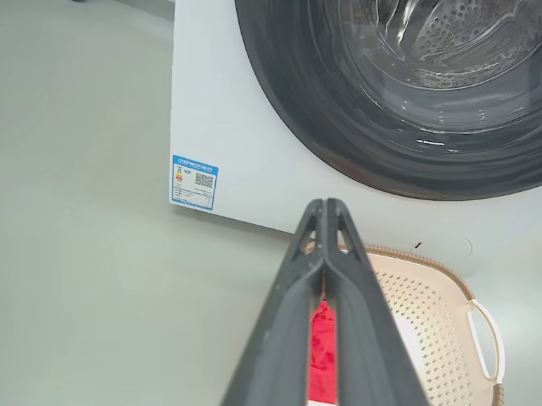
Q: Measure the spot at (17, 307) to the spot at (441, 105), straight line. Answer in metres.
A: 0.61
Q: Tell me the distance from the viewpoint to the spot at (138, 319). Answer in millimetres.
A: 512
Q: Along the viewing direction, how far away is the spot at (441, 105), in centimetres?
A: 41
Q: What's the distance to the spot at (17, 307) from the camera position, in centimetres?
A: 49
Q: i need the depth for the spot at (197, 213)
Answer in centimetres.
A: 66
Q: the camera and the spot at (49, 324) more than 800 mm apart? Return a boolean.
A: false
